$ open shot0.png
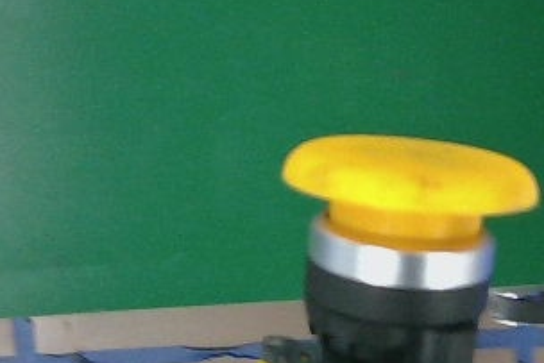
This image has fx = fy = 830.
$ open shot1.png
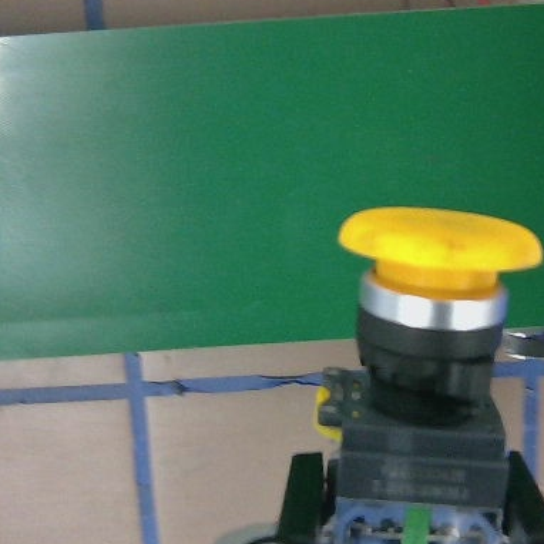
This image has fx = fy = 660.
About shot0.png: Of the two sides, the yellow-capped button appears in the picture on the right.
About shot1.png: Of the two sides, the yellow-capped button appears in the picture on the right.
